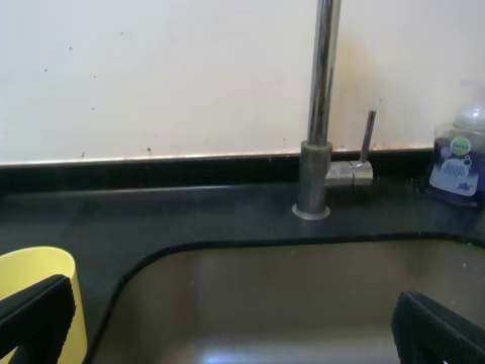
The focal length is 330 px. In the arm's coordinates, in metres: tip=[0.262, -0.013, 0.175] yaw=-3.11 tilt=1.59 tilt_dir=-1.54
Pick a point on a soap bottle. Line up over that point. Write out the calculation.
Soap bottle: at (466, 152)
Going straight down, the gripper lands: below the image
Error right in the image ≈ 0.269 m
Error up in the image ≈ 0.302 m
Image right, in the arm's axes = (cos(yaw), sin(yaw)) = (cos(-3.11), sin(-3.11)) = (-1.000, -0.032)
Image up, in the arm's axes = (-sin(yaw), cos(yaw)) = (0.032, -1.000)
Move = error right × image right + error up × image up = 0.269 × (-1.000, -0.032) + 0.302 × (0.032, -1.000) = (-0.259, -0.311) m
New position = tip + move = (0.262, -0.013) + (-0.259, -0.311) = (0.003, -0.324) m
Distance to move = √((-0.259)² + (-0.311)²) = 0.405 m
Lined up before the move (within 0.02 m)? 0.405 ≥ 0.02, so no
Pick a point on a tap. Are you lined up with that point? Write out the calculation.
Tap: at (321, 101)
Going straight down, the gripper lands: below the image
Error right in the image ≈ 0.088 m
Error up in the image ≈ 0.285 m
Image right, in the arm's axes = (cos(yaw), sin(yaw)) = (cos(-3.11), sin(-3.11)) = (-1.000, -0.032)
Image up, in the arm's axes = (-sin(yaw), cos(yaw)) = (0.032, -1.000)
Move = error right × image right + error up × image up = 0.088 × (-1.000, -0.032) + 0.285 × (0.032, -1.000) = (-0.079, -0.288) m
New position = tip + move = (0.262, -0.013) + (-0.079, -0.288) = (0.183, -0.301) m
Distance to move = √((-0.079)² + (-0.288)²) = 0.299 m
Lined up (within 0.02 m)? 0.299 ≥ 0.02, so no
